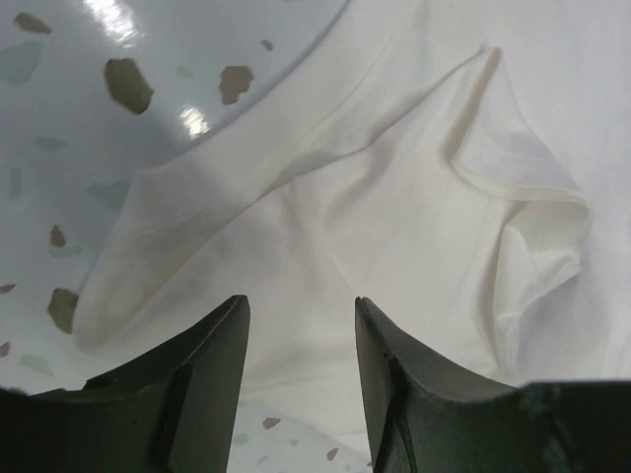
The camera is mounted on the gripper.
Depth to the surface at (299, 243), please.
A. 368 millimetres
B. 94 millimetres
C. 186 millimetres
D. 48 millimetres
C

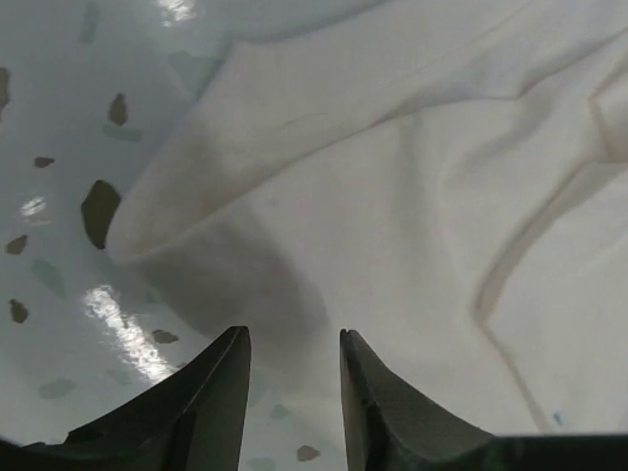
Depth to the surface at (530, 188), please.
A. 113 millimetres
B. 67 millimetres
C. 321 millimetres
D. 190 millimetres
D

